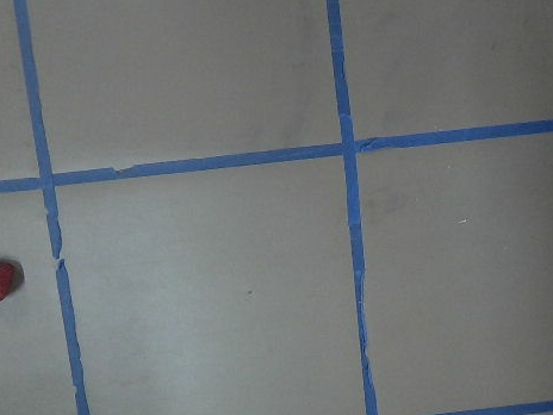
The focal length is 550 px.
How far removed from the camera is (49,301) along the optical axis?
0.465m

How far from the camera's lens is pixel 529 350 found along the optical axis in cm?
45.6

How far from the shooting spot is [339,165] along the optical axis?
45.0cm

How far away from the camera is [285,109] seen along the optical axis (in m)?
0.448

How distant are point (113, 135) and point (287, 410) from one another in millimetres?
270

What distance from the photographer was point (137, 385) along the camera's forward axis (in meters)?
0.468

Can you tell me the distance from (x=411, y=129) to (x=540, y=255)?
6.00 inches

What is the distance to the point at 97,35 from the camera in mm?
449

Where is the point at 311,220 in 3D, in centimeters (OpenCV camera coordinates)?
(2.9, 1.0, 45.4)

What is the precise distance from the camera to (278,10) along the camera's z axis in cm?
44.3

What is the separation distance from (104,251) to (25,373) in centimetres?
12.5

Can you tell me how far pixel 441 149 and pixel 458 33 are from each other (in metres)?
0.092

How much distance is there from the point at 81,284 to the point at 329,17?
29.4 centimetres

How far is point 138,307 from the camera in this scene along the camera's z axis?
0.464m

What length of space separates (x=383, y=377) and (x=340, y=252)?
11.5cm

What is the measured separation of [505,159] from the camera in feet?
1.460

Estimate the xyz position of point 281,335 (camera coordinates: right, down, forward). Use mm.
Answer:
(5, 108, 462)

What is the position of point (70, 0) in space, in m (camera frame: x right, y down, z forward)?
(-0.158, -0.160, 0.447)
